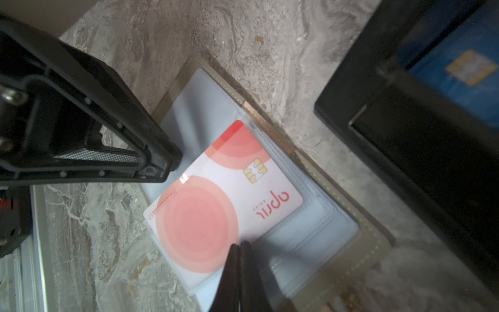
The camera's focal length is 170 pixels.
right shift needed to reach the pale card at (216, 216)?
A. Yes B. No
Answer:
B
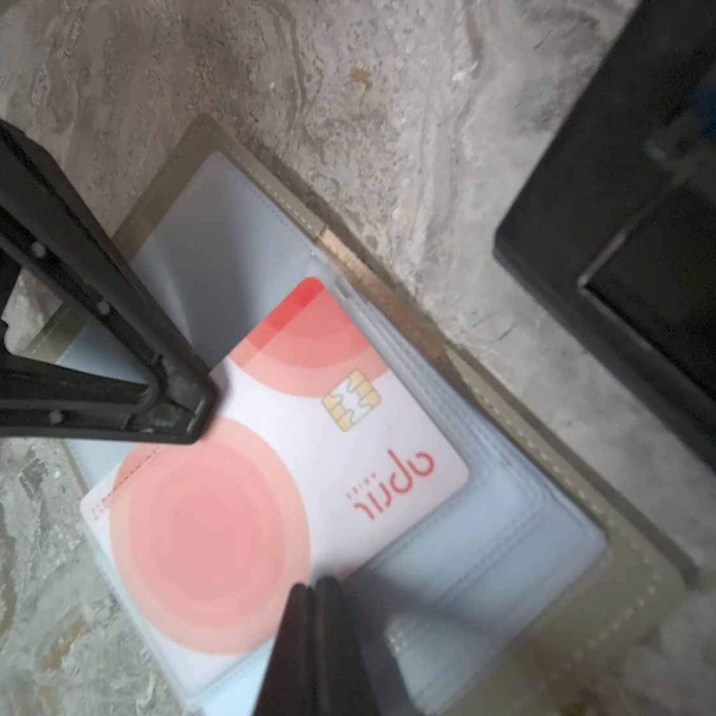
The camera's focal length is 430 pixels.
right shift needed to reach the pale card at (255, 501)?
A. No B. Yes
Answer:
A
